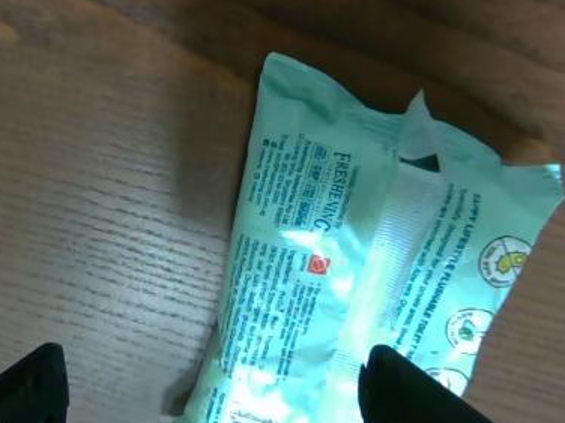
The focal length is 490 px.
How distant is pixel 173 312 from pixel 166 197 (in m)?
0.039

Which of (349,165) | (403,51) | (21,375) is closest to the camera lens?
(21,375)

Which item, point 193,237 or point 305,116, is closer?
point 305,116

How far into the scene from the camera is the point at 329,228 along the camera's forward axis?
12.5 centimetres

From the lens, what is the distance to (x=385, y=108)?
147 millimetres

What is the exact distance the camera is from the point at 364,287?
12.8 cm

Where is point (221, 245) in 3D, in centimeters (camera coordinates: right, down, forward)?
(-2.0, 1.1, 15.5)

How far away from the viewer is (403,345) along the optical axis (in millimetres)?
131

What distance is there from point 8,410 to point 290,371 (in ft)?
0.262

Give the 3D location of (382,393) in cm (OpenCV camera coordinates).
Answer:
(1.6, 3.1, 8.7)

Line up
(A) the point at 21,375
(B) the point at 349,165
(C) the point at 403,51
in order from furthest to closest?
(C) the point at 403,51 > (B) the point at 349,165 > (A) the point at 21,375

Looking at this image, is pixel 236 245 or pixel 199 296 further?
pixel 199 296

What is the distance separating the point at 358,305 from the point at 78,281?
3.56 inches

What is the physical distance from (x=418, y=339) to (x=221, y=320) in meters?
0.052

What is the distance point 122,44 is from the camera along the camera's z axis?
138mm

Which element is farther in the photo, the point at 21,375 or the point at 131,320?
the point at 131,320

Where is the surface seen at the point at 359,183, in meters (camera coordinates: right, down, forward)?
(0.018, -0.007, 0.122)

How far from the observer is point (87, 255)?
15.3 centimetres

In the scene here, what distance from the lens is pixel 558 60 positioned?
0.146 metres

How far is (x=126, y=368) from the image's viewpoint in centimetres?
16.4

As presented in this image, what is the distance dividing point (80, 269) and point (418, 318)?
10.4cm

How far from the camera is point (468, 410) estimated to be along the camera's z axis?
0.074 meters

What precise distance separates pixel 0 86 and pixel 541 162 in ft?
0.537
